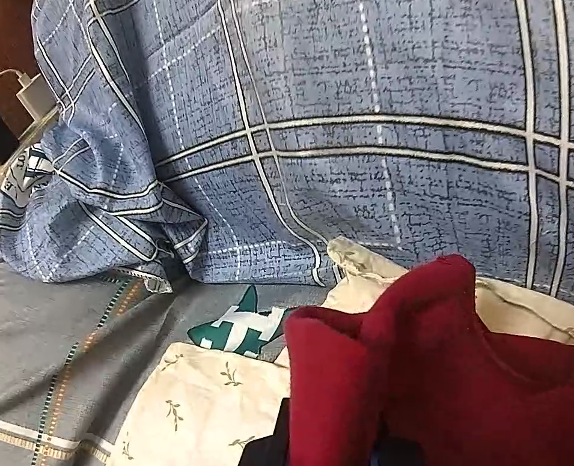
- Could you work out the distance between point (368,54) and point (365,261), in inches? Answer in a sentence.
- Between point (368,54) and point (365,261), the distance is 4.3 in.
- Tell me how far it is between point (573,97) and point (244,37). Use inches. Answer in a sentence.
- From point (573,97) to point (244,37) it is 6.3 in.
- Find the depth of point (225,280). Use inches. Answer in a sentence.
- From the lens, point (225,280) is about 11.8 in away.
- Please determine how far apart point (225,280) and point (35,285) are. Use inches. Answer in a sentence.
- Point (225,280) and point (35,285) sit about 7.0 in from each other.
